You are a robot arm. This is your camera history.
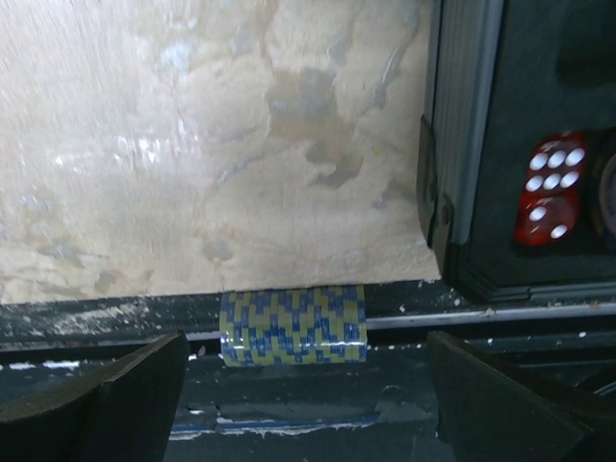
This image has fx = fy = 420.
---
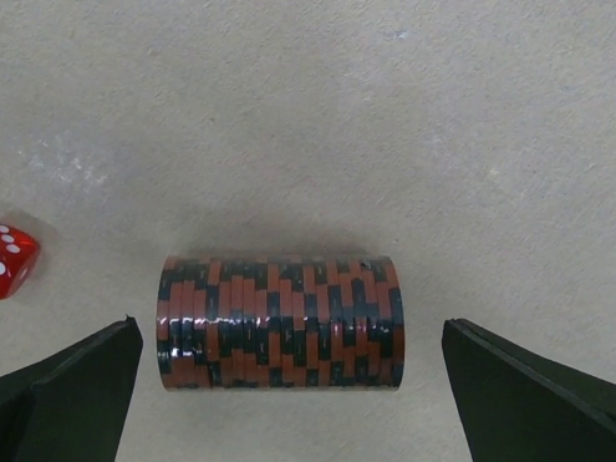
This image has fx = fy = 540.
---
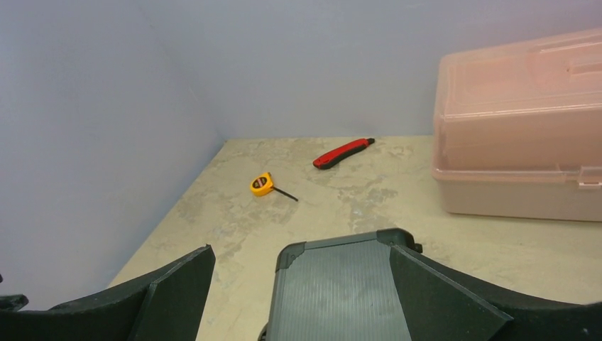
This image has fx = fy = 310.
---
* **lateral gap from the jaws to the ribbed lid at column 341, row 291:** right by 5 centimeters
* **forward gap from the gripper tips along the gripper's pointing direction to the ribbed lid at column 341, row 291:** 11 centimeters
